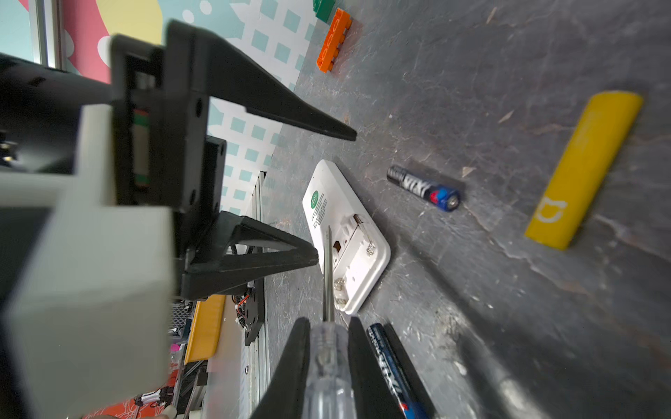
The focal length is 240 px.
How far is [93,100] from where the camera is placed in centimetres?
10.2

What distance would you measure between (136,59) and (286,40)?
511mm

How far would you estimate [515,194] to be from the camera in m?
0.09

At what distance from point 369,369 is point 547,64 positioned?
0.384 feet

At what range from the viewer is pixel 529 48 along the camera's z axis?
94 mm

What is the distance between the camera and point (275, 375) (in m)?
0.06

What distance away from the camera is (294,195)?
326 mm

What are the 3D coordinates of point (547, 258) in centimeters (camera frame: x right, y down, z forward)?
(7.0, 1.8, 7.6)

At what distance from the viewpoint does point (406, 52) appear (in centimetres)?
16.8

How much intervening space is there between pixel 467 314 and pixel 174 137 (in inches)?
5.30

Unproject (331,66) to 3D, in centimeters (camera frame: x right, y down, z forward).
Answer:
(0.2, -16.1, 30.3)

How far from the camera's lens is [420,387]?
104 mm

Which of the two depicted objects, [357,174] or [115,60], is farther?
[357,174]

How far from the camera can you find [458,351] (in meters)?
0.09

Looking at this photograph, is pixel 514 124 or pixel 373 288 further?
pixel 373 288

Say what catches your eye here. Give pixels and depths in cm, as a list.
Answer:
- screwdriver (329, 362): 7.0 cm

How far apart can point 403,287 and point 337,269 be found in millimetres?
50

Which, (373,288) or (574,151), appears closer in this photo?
(574,151)
